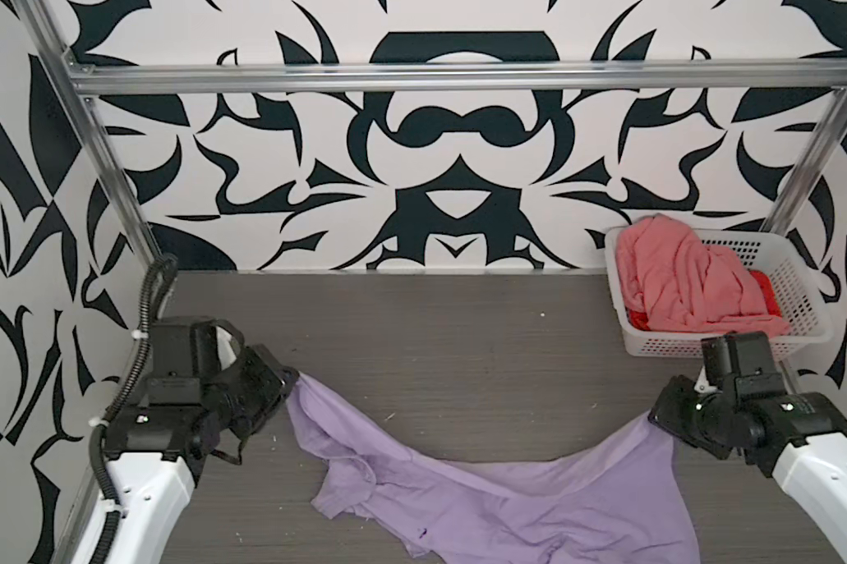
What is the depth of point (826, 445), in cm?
53.5
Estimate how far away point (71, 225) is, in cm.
98.8
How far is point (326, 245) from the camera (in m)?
1.232
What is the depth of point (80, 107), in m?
0.976
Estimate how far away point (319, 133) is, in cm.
105.4
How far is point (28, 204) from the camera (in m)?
0.883
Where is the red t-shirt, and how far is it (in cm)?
(636, 319), 112.8 cm
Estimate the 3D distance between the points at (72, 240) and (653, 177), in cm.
100.0
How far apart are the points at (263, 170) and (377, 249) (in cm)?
26.5
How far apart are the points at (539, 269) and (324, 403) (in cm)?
62.3
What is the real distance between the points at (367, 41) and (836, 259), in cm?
84.1
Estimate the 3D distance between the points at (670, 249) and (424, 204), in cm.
45.9
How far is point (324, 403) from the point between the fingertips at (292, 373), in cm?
6.5
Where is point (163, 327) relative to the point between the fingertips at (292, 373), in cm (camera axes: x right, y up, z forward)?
-7.1, 5.6, -22.0
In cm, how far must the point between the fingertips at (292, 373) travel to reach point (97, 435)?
28.2
